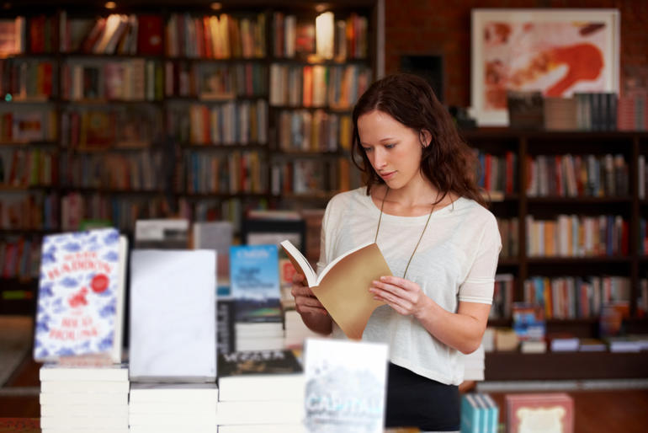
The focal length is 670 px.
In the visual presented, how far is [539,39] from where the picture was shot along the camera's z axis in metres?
5.06

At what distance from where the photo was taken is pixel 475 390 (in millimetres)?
3361

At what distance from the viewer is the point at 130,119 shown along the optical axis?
5.14 metres

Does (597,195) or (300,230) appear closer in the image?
(300,230)

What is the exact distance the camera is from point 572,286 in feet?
14.4

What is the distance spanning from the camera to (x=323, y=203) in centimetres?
516

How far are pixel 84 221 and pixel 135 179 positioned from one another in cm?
67

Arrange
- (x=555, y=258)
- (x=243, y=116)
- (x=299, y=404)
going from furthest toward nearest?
(x=243, y=116)
(x=555, y=258)
(x=299, y=404)

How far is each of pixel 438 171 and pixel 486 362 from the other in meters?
2.81

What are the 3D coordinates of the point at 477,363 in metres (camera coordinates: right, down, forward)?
(0.43, 0.41, 1.86)

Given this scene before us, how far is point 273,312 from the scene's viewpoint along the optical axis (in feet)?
5.57

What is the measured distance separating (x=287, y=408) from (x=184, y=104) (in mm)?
4388

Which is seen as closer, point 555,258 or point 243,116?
point 555,258

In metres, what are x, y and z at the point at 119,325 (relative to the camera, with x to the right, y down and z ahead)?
(-0.36, 0.19, 1.17)

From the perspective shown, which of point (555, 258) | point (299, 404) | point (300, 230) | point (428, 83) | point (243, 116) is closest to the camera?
point (299, 404)

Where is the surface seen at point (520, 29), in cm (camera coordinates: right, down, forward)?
(149, -142, 505)

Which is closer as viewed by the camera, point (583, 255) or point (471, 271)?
point (471, 271)

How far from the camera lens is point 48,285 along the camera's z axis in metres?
1.15

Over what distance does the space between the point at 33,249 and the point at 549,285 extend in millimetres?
3913

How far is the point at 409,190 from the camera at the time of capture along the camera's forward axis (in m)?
1.50

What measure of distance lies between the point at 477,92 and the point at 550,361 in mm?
2080

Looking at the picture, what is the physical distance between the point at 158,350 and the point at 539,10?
466 cm

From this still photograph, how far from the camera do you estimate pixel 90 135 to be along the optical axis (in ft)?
17.1
